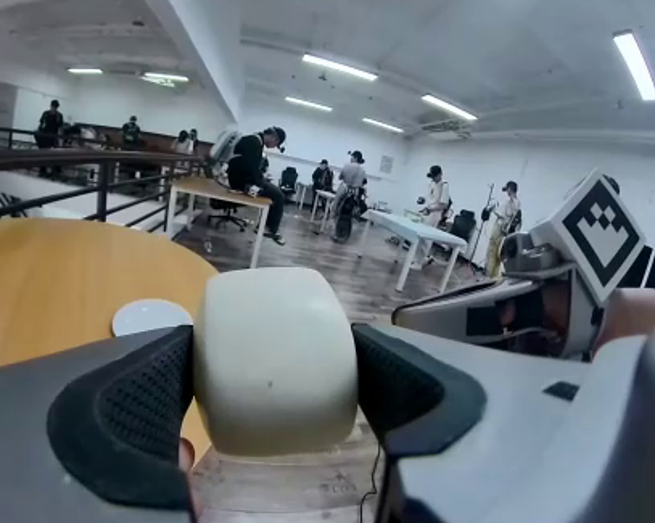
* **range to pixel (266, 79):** 4.76 meters
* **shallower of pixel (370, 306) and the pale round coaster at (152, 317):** The pale round coaster at (152, 317)
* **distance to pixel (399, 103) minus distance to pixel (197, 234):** 2.42 meters
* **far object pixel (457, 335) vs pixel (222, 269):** Pixel (222, 269)
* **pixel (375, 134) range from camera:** 5.90 meters
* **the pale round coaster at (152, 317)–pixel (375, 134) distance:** 6.69 meters
